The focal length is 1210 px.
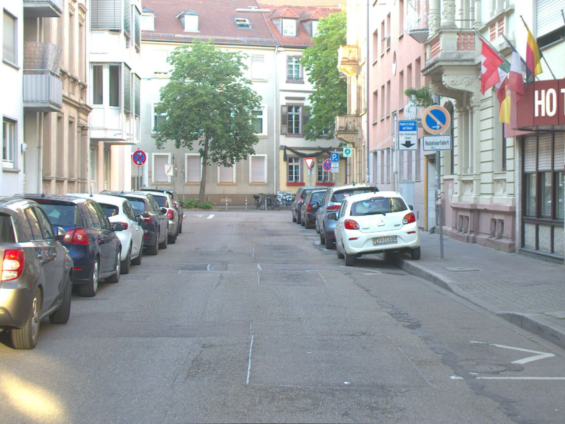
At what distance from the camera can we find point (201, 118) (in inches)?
3133

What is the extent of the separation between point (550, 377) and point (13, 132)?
21.7 meters

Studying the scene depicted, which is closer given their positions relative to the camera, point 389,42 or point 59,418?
point 59,418

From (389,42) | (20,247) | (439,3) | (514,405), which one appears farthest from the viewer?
(389,42)

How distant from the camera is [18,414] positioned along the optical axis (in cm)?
836

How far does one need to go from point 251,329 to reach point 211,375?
11.4 ft

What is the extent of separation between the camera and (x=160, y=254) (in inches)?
1119

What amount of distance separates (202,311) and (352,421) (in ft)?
25.2

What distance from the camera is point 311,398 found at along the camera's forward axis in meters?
9.12

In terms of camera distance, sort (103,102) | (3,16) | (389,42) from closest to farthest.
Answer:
1. (3,16)
2. (103,102)
3. (389,42)

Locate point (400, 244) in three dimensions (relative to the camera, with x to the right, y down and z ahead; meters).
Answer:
(2.44, 0.67, 25.04)

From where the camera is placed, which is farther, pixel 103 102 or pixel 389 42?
pixel 389 42

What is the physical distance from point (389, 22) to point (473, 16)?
21.4 metres

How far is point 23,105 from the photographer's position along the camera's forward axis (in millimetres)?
31233

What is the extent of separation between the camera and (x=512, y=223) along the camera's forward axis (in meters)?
28.1

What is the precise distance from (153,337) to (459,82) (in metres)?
19.0

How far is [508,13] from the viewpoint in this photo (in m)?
27.9

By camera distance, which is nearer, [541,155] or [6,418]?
[6,418]

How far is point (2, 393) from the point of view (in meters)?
9.32

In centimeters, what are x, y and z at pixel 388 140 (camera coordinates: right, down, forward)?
(472, -315, 5412)

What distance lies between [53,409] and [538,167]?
19008mm

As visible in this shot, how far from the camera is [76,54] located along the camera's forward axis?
40.1 meters

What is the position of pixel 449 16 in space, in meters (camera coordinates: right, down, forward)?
(4.51, -5.24, 32.77)
